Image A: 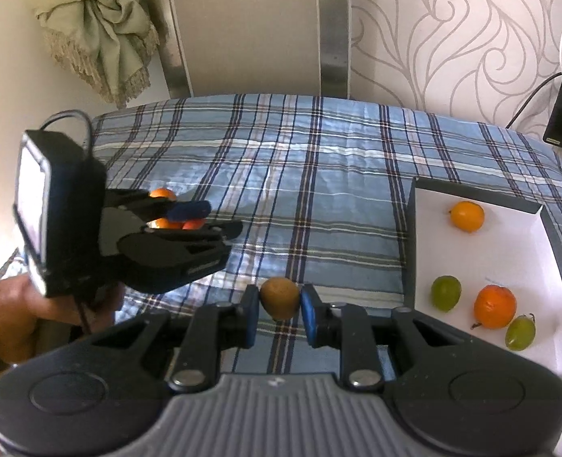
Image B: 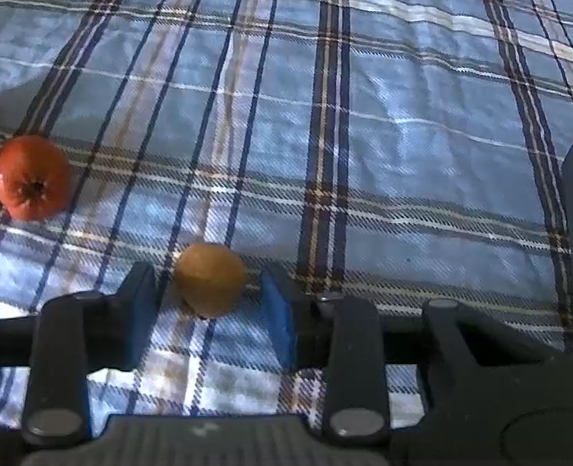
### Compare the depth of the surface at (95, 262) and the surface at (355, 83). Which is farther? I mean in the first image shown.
the surface at (355, 83)

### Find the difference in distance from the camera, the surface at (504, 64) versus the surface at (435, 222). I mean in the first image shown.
13.4cm

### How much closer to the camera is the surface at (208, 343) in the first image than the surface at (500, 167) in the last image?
14.6cm

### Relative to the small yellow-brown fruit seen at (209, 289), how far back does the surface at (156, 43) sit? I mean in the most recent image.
7.8cm

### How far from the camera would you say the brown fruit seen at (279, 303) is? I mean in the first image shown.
12.9cm

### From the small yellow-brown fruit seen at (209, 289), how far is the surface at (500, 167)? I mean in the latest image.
14.0cm

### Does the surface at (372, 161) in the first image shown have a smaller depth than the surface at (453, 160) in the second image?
no

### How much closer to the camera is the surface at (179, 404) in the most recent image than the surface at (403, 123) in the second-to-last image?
26.9cm

